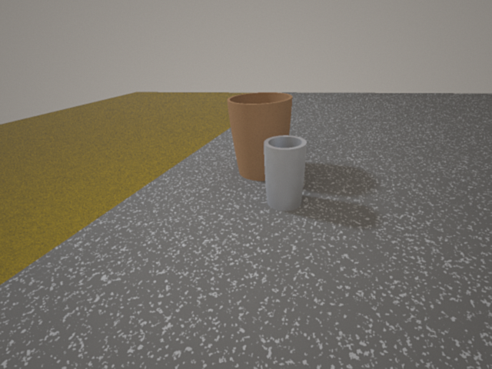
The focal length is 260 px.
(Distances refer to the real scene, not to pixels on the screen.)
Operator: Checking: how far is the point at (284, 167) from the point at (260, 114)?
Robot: 8 cm.
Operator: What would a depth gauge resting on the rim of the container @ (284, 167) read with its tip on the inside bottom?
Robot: 7 cm.
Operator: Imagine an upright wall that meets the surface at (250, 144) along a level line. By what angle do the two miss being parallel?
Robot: 5 deg.
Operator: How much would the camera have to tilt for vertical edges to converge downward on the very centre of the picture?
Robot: 62 deg.
